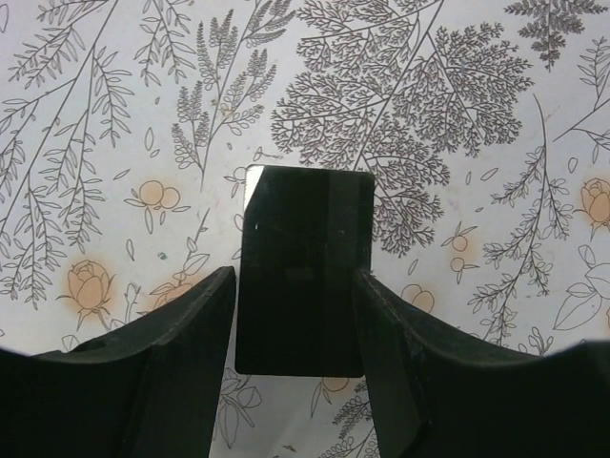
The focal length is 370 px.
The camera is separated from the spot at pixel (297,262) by 15.4 cm.
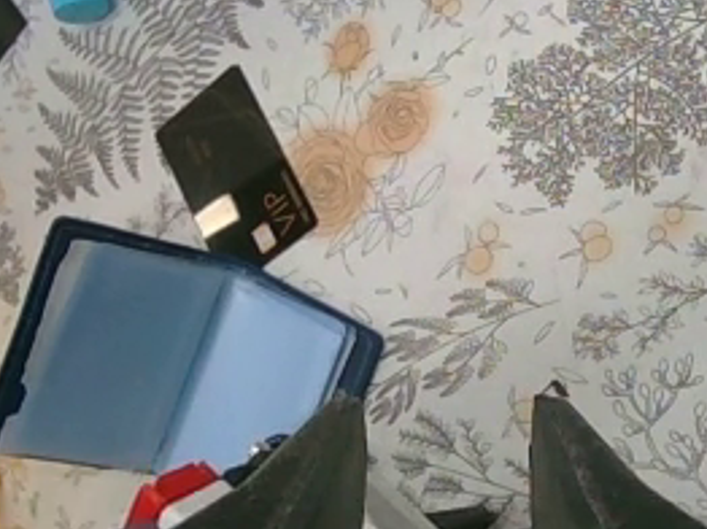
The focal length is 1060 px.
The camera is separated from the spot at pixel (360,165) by 43.4 cm.
